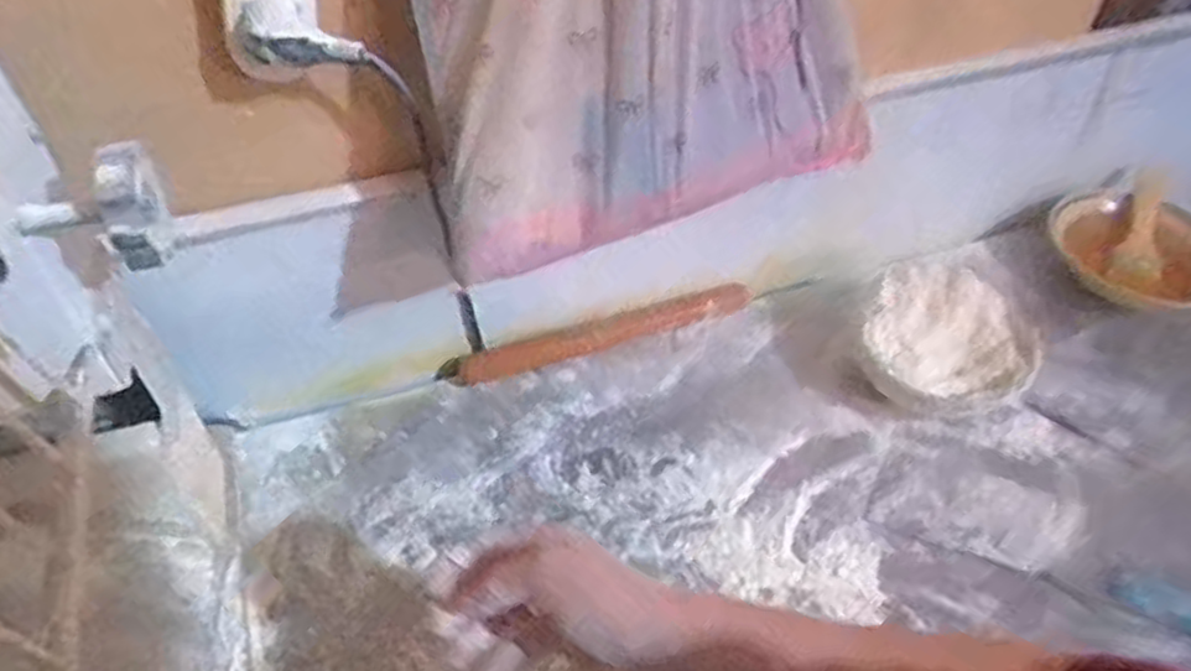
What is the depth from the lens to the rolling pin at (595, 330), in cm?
81.5
